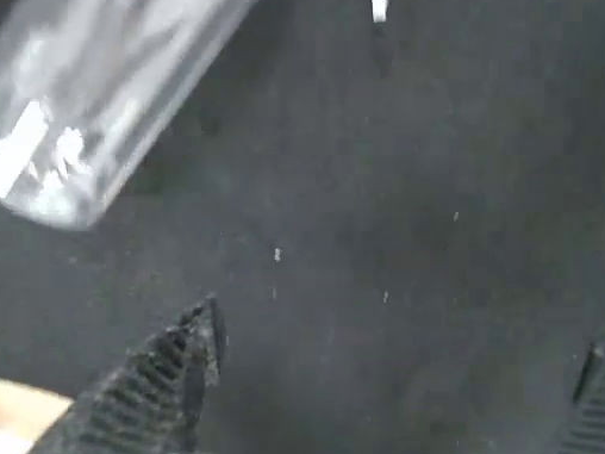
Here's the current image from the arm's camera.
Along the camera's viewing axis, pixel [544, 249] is 7.9 inches out.
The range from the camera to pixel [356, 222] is 7.3 inches.
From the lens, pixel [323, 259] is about 7.3 inches away.
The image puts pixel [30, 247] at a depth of 6.5 inches.
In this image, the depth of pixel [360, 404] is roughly 8.0 inches.
